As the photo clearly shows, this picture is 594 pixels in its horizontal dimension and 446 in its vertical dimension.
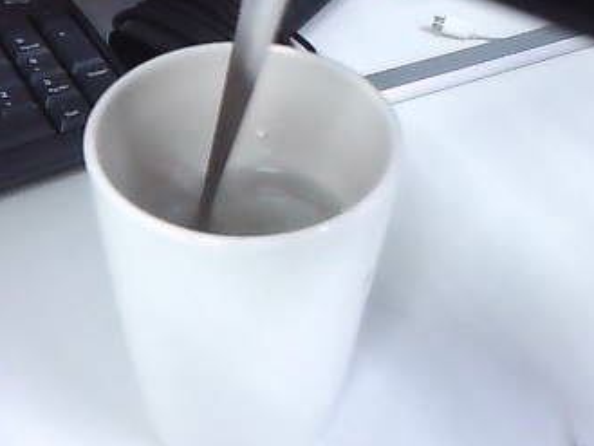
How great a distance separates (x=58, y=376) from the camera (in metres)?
0.304

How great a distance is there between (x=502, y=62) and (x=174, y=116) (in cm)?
26.6

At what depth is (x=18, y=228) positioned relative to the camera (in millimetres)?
351

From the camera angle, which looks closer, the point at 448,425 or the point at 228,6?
the point at 448,425

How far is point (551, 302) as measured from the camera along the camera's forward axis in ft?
1.101

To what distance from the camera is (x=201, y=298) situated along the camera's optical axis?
0.659 feet

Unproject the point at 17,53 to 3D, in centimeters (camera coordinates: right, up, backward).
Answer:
(-12.8, 7.8, -38.3)

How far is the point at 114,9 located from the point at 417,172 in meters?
0.201

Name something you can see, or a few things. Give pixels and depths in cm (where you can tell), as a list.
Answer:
- cup (242, 250): 18.5 cm
- spoon (239, 78)

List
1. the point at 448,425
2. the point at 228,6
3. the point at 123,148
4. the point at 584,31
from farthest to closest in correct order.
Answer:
the point at 228,6 > the point at 448,425 > the point at 123,148 > the point at 584,31

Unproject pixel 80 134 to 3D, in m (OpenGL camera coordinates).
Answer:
(-0.091, 0.038, -0.354)

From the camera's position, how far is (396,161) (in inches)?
8.15

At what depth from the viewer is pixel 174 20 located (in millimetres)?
401

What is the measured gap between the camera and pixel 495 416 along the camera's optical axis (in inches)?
11.75

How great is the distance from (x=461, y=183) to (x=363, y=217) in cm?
19.8

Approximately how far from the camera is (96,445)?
286 millimetres

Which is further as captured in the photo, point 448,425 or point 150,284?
point 448,425

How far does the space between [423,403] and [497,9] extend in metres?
0.284
